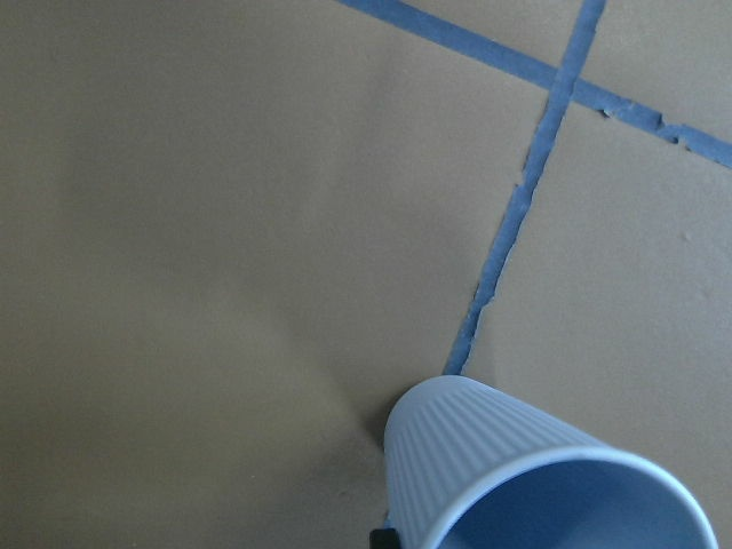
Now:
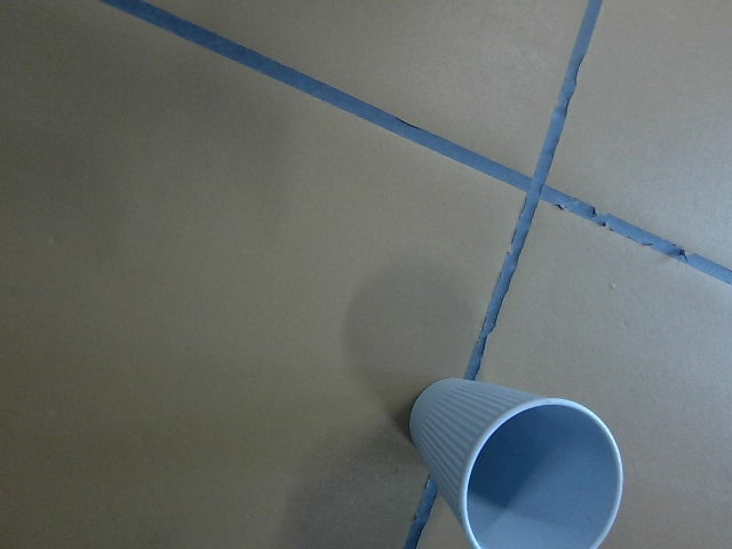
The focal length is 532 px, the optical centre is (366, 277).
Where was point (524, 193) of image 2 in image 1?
[544, 92]
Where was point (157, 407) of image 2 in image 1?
[3, 398]
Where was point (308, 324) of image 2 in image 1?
[209, 288]
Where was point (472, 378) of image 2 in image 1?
[458, 369]
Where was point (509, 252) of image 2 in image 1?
[519, 183]
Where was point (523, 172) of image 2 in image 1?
[543, 58]
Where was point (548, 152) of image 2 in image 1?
[585, 27]
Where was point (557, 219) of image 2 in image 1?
[599, 132]
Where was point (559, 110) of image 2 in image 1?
out of view
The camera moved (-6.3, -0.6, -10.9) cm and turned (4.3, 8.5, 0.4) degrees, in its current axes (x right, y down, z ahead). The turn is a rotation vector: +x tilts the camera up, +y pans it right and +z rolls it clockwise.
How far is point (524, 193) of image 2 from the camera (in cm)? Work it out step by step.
Same point in image 1: (544, 92)
Lens distortion: small
Corrected for the turn = (544, 92) rotated by (-4.3, -8.5, -0.4) degrees = (456, 141)
Disparity in x = 456 - 524 = -68 px
Pixels from centre = 456 - 366 = 90 px
Depth = (focal length × move right - pixels from centre × move ahead) / disparity = (532 × (-6.3) - 90 × (-10.9)) / (-68) = (-3351.6 - (-981)) / (-68) = -2370.6 / (-68) = 34.9 cm
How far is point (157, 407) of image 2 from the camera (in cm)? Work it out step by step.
Same point in image 1: (3, 398)
Lens distortion: small
Corrected for the turn = (3, 398) rotated by (-4.3, -8.5, -0.4) degrees = (-136, 463)
Disparity in x = -136 - 157 = -293 px
Pixels from centre = -136 - 366 = -502 px
Depth = (focal length × move right - pixels from centre × move ahead) / disparity = (532 × (-6.3) - (-502) × (-10.9)) / (-293) = (-3351.6 - 5471.8) / (-293) = -8823.4 / (-293) = 30.1 cm
